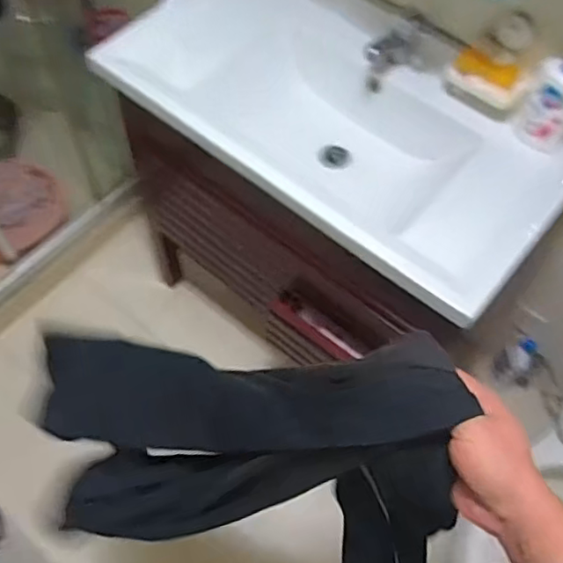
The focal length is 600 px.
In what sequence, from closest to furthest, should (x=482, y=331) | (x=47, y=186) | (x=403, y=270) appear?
(x=403, y=270)
(x=482, y=331)
(x=47, y=186)

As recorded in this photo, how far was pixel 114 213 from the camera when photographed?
5.858 feet

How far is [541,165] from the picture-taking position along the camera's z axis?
1.060 metres

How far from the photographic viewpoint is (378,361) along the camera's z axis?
53.2cm

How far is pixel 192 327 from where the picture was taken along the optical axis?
1.839m

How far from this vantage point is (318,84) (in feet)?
3.916

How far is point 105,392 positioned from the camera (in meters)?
0.718

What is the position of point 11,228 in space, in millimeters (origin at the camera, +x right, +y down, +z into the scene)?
(-798, -157, 1766)

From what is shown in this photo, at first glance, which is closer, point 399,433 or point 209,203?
point 399,433

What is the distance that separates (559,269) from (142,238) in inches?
45.26

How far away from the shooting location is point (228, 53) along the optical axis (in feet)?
3.829

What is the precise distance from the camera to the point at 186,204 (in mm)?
1307

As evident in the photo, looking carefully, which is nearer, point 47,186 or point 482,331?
point 482,331

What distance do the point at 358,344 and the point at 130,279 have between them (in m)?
0.858

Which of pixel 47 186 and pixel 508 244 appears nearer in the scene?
pixel 508 244

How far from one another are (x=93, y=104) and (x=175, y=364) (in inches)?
54.71

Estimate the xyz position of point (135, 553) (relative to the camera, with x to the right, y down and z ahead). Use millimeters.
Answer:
(-357, 665, 1429)

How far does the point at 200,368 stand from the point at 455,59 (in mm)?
787

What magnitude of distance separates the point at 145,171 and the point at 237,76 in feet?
0.981

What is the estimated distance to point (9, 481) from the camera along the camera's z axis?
1.677 metres

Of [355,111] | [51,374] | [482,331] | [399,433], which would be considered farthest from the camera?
[482,331]

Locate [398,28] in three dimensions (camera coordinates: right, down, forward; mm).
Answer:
(214, -461, 1105)

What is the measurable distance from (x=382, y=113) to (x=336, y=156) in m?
0.122
